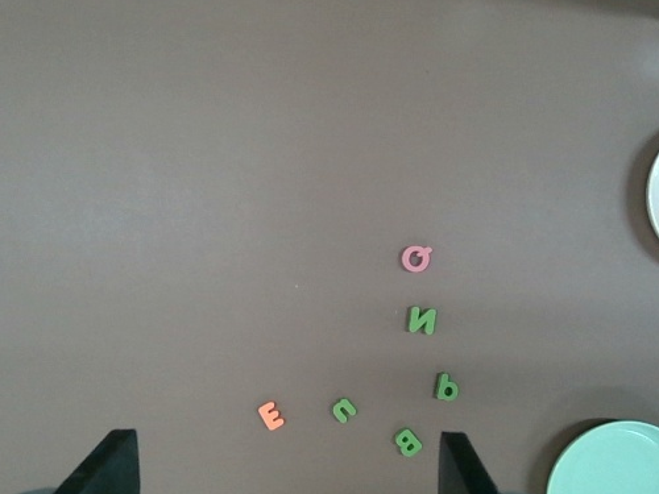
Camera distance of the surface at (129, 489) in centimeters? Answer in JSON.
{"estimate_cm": 14.1}
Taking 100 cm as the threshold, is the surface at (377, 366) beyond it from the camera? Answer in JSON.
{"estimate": false}
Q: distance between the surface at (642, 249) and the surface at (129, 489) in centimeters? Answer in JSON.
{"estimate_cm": 68.7}
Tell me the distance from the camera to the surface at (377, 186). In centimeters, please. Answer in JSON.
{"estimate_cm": 63.1}
